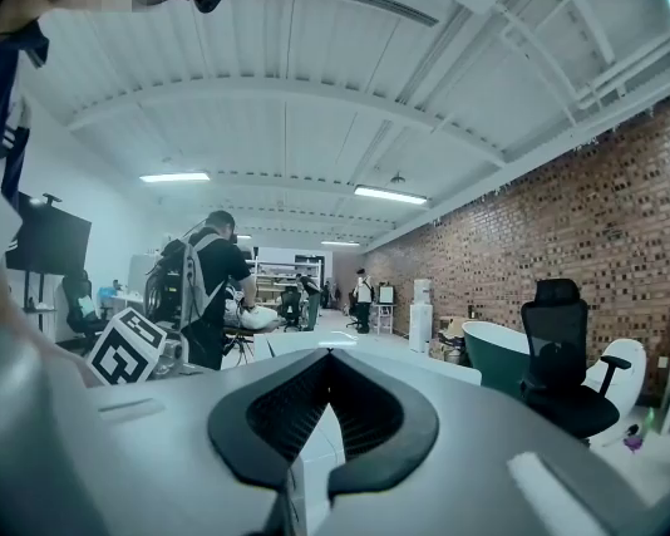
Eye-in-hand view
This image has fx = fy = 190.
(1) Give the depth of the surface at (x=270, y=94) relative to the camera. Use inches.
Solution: 49.2 inches
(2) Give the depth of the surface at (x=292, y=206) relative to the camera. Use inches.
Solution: 157.8 inches
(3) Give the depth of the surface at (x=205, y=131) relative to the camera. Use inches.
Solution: 68.4 inches
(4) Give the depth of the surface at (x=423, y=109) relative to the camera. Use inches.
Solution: 59.9 inches
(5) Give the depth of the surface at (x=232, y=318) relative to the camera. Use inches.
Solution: 55.2 inches
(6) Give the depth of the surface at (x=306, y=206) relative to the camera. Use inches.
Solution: 157.3 inches
